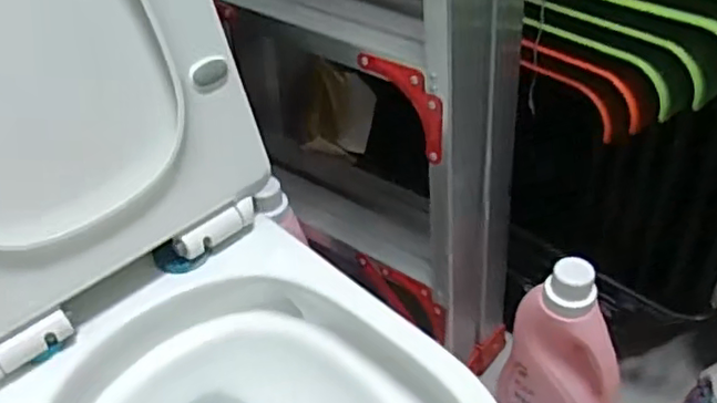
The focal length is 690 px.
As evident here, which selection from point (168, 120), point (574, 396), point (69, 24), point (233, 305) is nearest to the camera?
point (69, 24)

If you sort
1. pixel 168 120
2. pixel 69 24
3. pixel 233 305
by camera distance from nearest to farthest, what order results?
pixel 69 24, pixel 168 120, pixel 233 305

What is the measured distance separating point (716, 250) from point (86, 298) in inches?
27.71

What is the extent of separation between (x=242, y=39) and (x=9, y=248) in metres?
0.575

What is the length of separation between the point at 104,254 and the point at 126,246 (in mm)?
22

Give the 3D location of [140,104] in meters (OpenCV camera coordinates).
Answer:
(-0.194, -0.084, 0.627)

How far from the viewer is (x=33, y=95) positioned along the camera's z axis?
57.9cm

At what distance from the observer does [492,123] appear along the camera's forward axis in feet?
2.529

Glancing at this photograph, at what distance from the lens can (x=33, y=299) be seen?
0.605 m

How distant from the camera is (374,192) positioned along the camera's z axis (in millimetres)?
1062

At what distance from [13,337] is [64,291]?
0.056m

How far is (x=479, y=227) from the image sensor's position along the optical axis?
2.790 ft

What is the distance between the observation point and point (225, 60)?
667mm

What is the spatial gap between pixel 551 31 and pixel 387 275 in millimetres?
363

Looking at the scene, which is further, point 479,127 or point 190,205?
point 479,127

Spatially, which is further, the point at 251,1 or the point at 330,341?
the point at 251,1

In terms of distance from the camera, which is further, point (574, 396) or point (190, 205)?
point (574, 396)

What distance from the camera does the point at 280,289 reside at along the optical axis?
0.704 metres

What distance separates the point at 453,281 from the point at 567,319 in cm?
14.3

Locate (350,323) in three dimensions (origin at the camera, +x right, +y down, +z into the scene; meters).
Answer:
(-0.008, 0.122, 0.672)

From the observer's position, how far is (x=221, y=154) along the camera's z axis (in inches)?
27.04

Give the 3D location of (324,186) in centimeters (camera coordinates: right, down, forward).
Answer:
(-5.4, -2.0, 108.7)

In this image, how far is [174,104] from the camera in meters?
0.640
